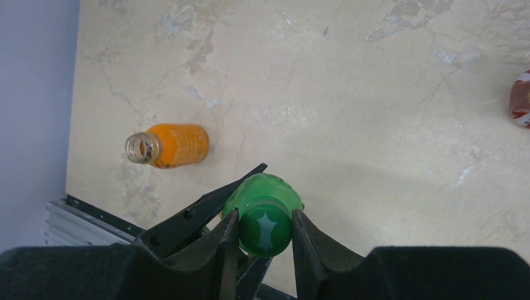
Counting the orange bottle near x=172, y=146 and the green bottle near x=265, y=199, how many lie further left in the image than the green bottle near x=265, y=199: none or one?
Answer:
One.
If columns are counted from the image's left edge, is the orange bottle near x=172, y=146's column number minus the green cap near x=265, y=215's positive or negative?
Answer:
Negative.
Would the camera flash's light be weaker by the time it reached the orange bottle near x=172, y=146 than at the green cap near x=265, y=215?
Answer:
Yes.
